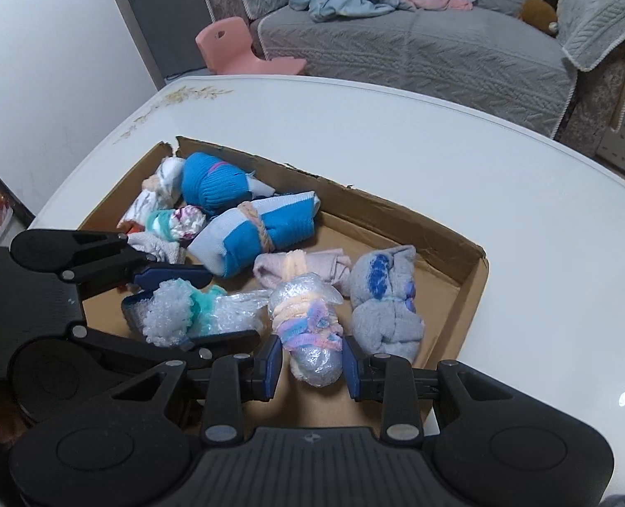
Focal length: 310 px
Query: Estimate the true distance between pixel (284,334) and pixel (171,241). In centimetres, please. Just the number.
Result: 11.2
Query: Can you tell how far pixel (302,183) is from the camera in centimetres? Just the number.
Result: 19.9
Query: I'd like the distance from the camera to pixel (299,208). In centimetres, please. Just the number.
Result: 19.1
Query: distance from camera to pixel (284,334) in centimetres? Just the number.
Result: 12.7
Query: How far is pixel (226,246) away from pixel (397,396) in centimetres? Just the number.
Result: 13.1
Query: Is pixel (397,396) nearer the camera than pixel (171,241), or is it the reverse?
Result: pixel (397,396)
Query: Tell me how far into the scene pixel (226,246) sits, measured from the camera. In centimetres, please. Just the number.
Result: 17.2
